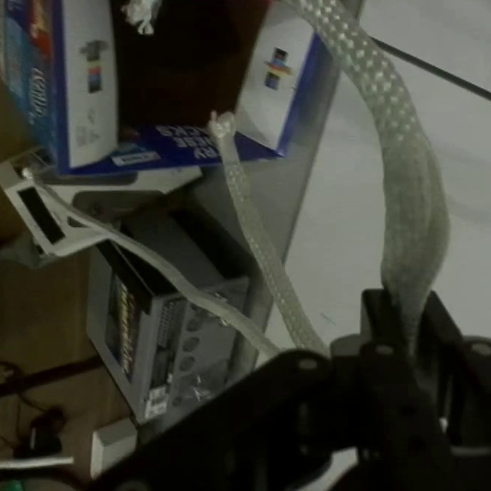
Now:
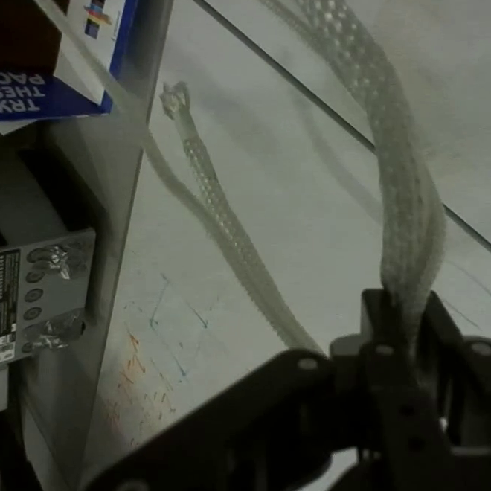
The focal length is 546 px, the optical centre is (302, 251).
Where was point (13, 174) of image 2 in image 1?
[168, 231]
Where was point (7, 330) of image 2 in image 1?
[164, 381]
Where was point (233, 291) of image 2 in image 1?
hidden
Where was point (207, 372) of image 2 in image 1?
hidden
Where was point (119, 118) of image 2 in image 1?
[276, 168]
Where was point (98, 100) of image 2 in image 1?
[274, 145]
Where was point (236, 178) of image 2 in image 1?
hidden
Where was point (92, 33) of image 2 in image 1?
[272, 84]
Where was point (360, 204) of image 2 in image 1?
out of view
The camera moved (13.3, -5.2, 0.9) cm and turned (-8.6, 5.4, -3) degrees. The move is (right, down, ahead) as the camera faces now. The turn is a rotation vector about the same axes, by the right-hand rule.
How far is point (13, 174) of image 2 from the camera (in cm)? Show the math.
In image 1: (168, 231)
Lens distortion: small
Corrected for the turn = (168, 231) rotated by (8.6, -5.4, 3) degrees = (112, 137)
Parallax in x = 112 - 13 = 99 px
Pixels from centre = 112 - 302 = -190 px
Depth = (focal length * move right - pixels from centre * move ahead) / parallax = (546 * 13.3 - (-190) * 0.9) / 99 = (7261.8 - (-171)) / 99 = 7432.8 / 99 = 75.1 cm
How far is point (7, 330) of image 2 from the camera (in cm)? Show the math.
In image 1: (164, 381)
Lens distortion: small
Corrected for the turn = (164, 381) rotated by (8.6, -5.4, 3) degrees = (107, 291)
Parallax in x = 107 - 7 = 100 px
Pixels from centre = 107 - 302 = -195 px
Depth = (focal length * move right - pixels from centre * move ahead) / parallax = (546 * 13.3 - (-195) * 0.9) / 100 = (7261.8 - (-175.5)) / 100 = 7437.3 / 100 = 74.4 cm
